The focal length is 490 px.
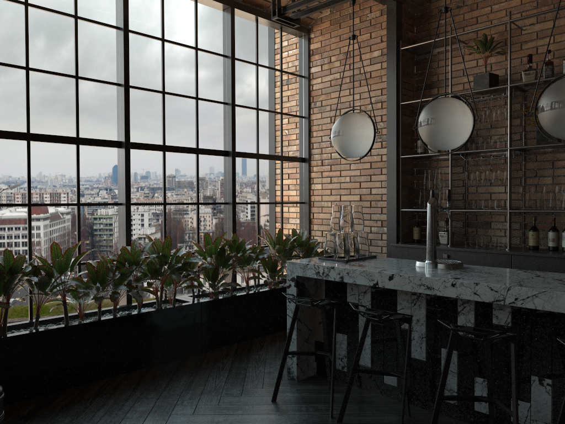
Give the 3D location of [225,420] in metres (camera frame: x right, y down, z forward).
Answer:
(-0.35, 1.29, 3.02)

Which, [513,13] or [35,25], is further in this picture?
[513,13]

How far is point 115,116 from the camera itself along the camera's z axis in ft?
14.4

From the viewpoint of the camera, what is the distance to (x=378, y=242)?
5425 mm

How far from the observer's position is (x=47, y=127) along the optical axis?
157 inches

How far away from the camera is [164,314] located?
13.5 feet

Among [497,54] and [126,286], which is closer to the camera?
[126,286]

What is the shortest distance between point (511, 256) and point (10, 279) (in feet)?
13.2

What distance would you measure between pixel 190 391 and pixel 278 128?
3330 mm

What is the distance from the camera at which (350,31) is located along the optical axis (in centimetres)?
566

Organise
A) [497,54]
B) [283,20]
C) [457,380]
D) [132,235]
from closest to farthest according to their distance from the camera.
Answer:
[457,380]
[283,20]
[132,235]
[497,54]

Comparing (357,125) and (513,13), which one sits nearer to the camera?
(357,125)

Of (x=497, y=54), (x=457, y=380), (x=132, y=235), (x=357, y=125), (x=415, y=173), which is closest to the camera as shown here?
(x=457, y=380)

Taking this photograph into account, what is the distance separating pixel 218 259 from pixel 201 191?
833mm

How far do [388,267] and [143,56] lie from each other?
9.84ft

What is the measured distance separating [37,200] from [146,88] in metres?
1.44

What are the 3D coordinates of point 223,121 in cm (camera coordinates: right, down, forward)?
(-63, -97, 525)

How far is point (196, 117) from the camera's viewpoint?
4.99 metres

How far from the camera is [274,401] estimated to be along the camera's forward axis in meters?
3.31

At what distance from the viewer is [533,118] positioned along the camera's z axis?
4.35 metres

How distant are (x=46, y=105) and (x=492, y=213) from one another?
424cm

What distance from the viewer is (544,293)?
244 centimetres

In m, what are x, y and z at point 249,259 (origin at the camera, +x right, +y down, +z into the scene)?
(-0.33, 0.48, 4.88)
